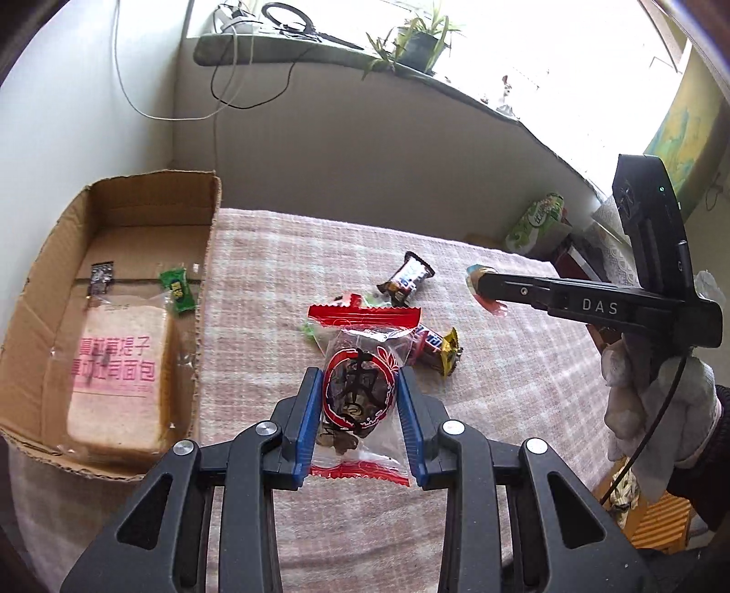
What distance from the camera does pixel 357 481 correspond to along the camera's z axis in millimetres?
172

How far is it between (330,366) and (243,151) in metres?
0.638

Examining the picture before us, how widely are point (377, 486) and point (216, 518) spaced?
0.117 metres

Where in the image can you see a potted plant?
[420,41]

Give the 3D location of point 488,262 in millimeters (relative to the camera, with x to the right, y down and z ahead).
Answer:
(201, -64, 403)

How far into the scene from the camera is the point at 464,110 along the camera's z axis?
555 millimetres

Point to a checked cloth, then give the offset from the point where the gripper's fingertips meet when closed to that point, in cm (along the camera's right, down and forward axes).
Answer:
[346,255], offset (-1.4, -8.7, 17.6)

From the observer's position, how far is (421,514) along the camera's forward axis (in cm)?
16.6

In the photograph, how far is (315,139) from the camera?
0.574 metres

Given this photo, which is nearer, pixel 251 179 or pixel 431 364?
pixel 431 364

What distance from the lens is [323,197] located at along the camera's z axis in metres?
0.709

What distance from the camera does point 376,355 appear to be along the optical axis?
11.5 cm

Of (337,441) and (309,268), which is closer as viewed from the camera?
(337,441)

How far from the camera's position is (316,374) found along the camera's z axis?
10.9cm

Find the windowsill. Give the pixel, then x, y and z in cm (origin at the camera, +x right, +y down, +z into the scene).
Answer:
(456, 91), at (23.7, -51.6, 51.3)

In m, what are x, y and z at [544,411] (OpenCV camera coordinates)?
(0.221, 0.129, 0.262)

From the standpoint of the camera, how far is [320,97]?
0.491m

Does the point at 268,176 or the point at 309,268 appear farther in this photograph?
the point at 268,176

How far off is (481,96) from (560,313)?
93.3cm

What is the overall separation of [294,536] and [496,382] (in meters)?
0.243
